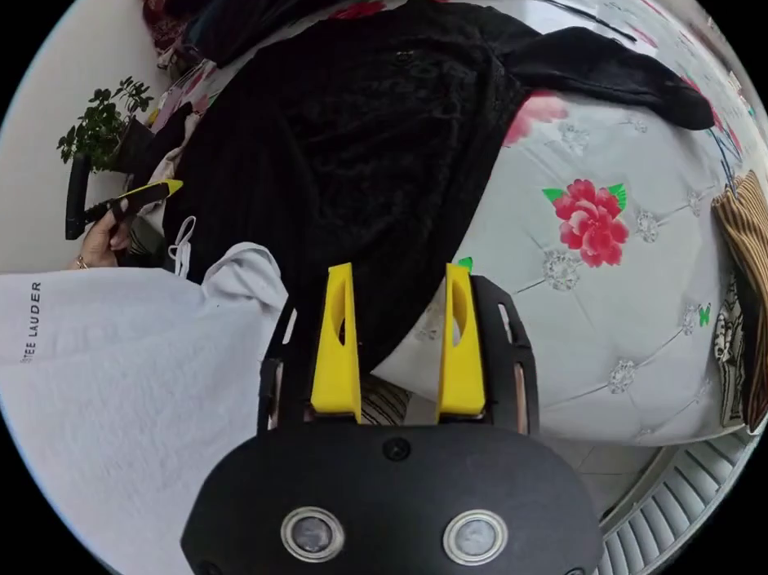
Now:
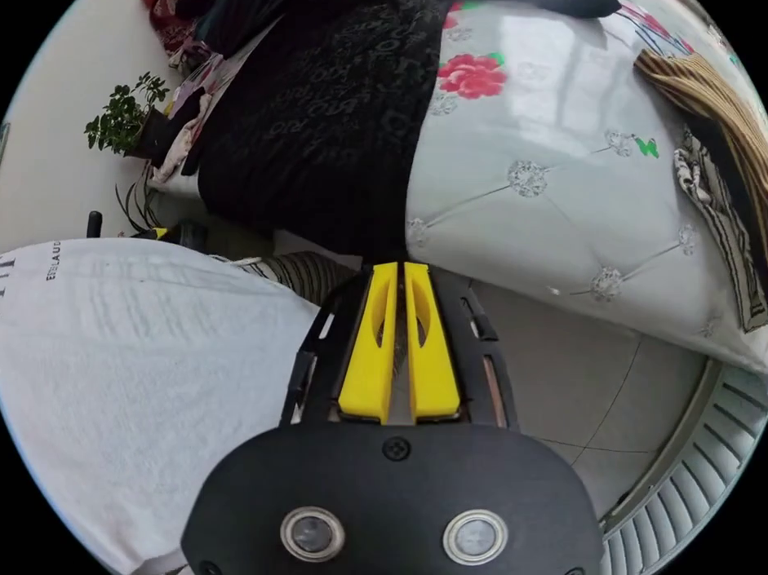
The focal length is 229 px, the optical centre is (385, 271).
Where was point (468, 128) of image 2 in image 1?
[588, 314]
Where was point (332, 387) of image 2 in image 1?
on the gripper
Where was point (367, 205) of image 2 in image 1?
hidden
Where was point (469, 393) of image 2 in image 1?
on the gripper
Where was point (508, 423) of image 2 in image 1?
on the gripper
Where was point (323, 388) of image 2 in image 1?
on the gripper
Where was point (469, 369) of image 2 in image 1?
on the gripper
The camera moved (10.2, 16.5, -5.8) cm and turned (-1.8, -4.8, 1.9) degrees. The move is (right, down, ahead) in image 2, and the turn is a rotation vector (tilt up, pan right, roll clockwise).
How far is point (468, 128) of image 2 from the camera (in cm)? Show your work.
Match in image 1: (588, 314)
Lens distortion: too large to triangulate
Depth by eye ≈ 19.1 cm
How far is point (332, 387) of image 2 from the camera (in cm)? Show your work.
Match in image 1: it moves with the camera, so can't triangulate
Depth by eye ≈ 6.3 cm
